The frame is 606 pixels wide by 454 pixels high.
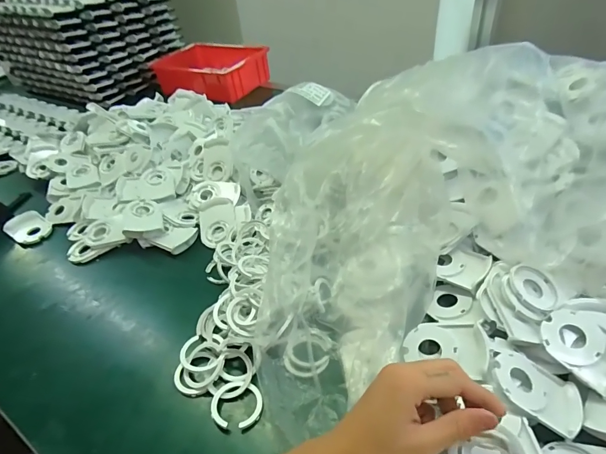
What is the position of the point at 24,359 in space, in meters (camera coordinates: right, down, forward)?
(-0.341, 0.164, 0.465)

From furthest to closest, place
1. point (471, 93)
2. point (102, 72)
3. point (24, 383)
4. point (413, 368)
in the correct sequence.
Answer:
point (102, 72), point (471, 93), point (24, 383), point (413, 368)

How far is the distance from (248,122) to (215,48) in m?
0.85

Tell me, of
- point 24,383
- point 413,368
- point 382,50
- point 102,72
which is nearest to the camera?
point 413,368

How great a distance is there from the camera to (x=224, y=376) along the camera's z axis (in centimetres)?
41.4

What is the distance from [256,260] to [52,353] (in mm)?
276

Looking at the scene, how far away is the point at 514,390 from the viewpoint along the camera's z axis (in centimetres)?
32.9

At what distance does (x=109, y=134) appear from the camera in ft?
2.77

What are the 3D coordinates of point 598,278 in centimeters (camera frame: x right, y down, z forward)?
(31.6, 5.6, 40.5)

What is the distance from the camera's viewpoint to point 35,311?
53.5 centimetres

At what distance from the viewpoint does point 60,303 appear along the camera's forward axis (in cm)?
54.7

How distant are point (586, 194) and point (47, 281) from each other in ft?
2.45

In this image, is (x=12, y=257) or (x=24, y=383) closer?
(x=24, y=383)

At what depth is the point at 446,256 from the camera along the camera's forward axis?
470 millimetres

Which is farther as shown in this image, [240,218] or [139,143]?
[139,143]

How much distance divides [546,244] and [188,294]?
0.45 m

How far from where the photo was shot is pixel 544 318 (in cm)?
38.0

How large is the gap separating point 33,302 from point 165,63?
92.2 cm

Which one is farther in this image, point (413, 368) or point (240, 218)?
point (240, 218)

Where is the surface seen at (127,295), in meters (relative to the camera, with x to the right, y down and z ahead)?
(-0.247, 0.099, 0.541)

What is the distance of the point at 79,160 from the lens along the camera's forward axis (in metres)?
0.81

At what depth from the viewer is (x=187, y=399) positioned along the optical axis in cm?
40.7

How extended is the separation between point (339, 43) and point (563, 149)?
4.522 feet
